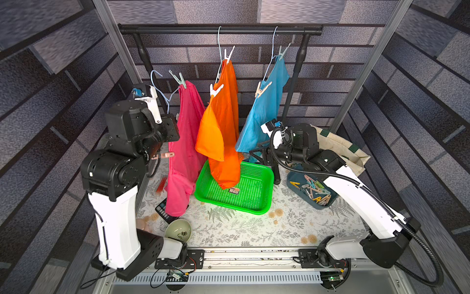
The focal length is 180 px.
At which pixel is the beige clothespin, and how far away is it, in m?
(260, 91), 0.603 m
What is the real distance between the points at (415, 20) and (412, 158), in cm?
52.3
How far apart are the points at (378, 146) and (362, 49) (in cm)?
47.7
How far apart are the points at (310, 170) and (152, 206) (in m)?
0.799
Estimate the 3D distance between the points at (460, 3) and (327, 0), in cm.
39.9
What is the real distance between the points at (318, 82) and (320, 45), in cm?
19.6
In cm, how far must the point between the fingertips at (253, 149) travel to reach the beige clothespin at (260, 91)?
20.8
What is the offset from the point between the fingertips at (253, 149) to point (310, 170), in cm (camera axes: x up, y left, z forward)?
-6.1, -14.3, -17.5
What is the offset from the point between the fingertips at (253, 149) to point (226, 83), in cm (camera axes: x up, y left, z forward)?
26.9, 10.5, 6.3
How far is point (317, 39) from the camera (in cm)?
83.4
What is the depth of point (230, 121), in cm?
82.3
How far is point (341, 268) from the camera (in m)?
0.716
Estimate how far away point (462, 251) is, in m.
0.539
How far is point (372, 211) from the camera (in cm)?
41.9
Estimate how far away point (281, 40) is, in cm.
83.8
